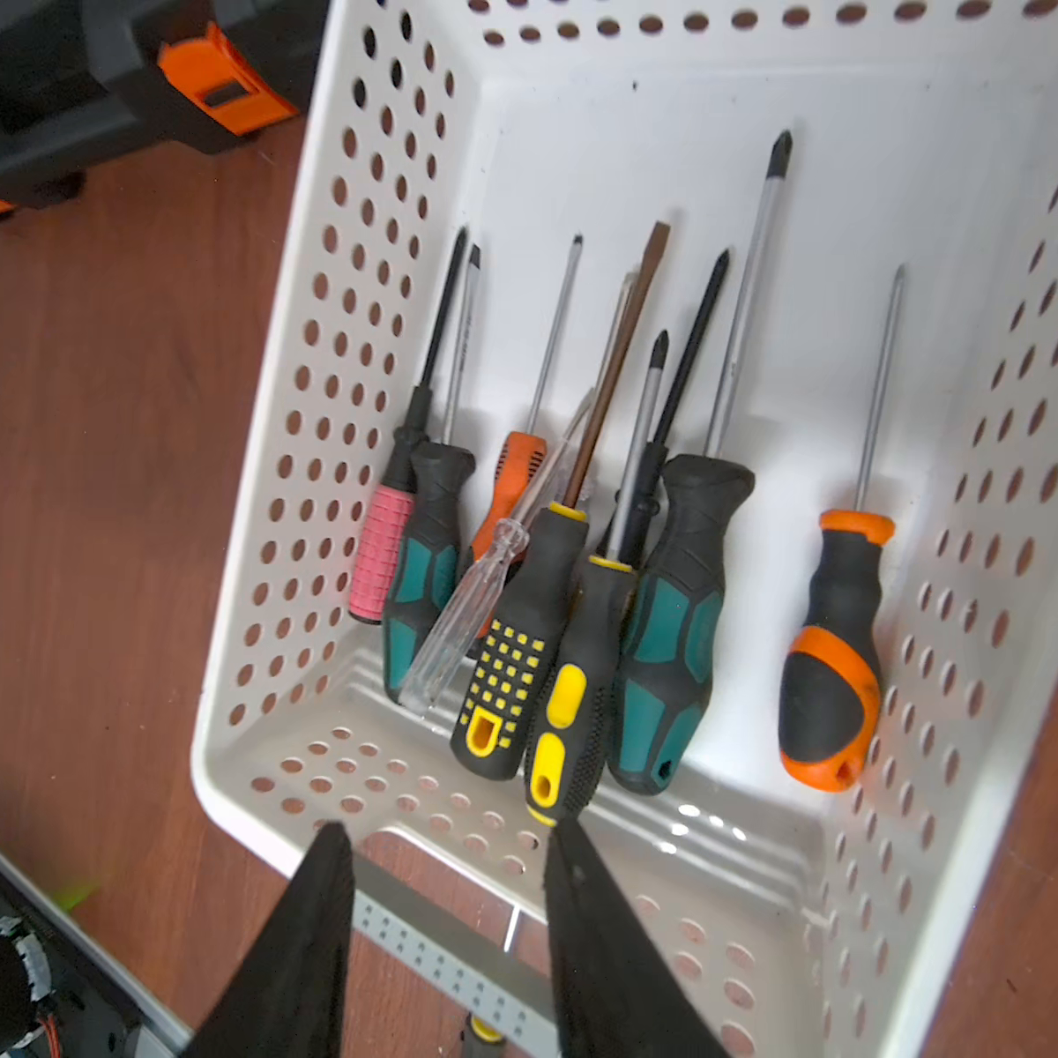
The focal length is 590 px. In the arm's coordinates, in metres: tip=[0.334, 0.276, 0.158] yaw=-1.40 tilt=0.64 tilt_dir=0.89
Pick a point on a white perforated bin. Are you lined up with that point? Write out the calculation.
White perforated bin: at (1021, 145)
Spot straight below the gripper: (594, 682)
Error right in the picture ≈ 0.119 m
Error up in the picture ≈ 0.153 m
Picture right, in the arm's axes = (cos(yaw), sin(yaw)) = (cos(-1.40), sin(-1.40)) = (0.170, -0.985)
Picture up, in the arm's axes = (-sin(yaw), cos(yaw)) = (0.985, 0.170)
Move = error right · picture right + error up · picture up = 0.119 · (0.170, -0.985) + 0.153 · (0.985, 0.170) = (0.171, -0.091) m
Goal = tip + move = (0.334, 0.276) + (0.171, -0.091) = (0.505, 0.185) m
Length of the move = √(0.171² + (-0.091)²) = 0.194 m
Lined up (within 0.02 m)? 0.194 ≥ 0.02, so no
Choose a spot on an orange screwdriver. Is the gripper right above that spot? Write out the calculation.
Orange screwdriver: at (521, 450)
Spot straight below the gripper: (594, 682)
Error right in the picture ≈ -0.033 m
Error up in the picture ≈ 0.075 m
Picture right, in the arm's axes = (cos(yaw), sin(yaw)) = (cos(-1.40), sin(-1.40)) = (0.170, -0.985)
Picture up, in the arm's axes = (-sin(yaw), cos(yaw)) = (0.985, 0.170)
Move = error right · picture right + error up · picture up = -0.033 · (0.170, -0.985) + 0.075 · (0.985, 0.170) = (0.068, 0.045) m
Goal = tip + move = (0.334, 0.276) + (0.068, 0.045) = (0.402, 0.321) m
Length of the move = √(0.068² + 0.045²) = 0.082 m
Lined up (within 0.02 m)? 0.082 ≥ 0.02, so no
